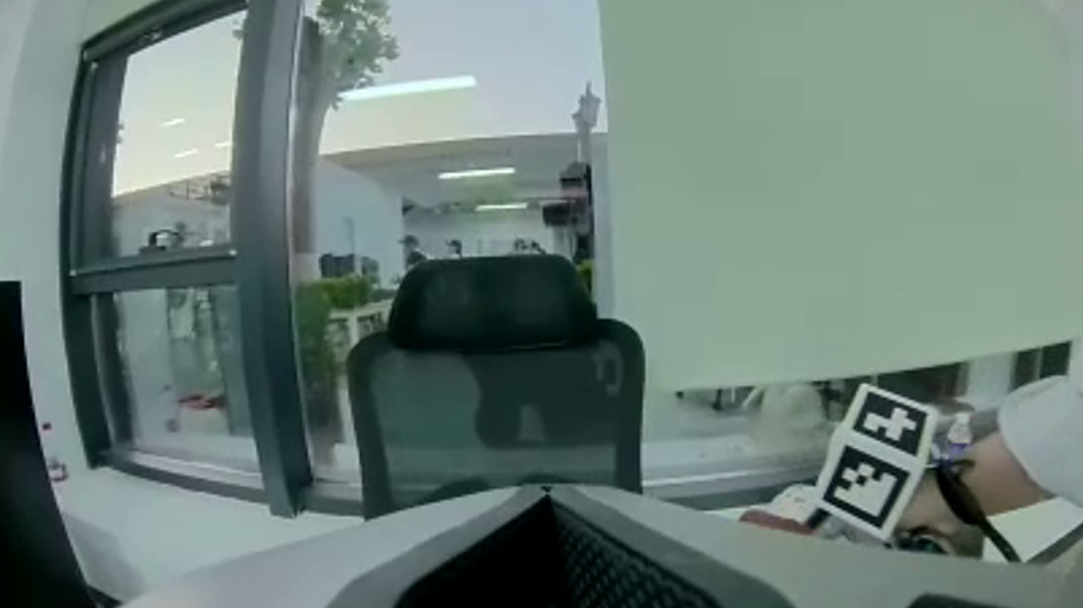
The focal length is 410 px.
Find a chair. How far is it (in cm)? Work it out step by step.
Position in the image: (492, 385)
Edge pixels: (350, 394), (643, 364)
Size in pixels = sqrt((643 - 350)^2 + (394 - 364)^2) = 295 px
Real size ≈ 51.7 cm
Distance = focal length * real size / size in pixels = 410 * 51.7 / 295 = 71.9 cm
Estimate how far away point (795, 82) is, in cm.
77.5
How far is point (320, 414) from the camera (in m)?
1.050
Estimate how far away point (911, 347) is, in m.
0.779
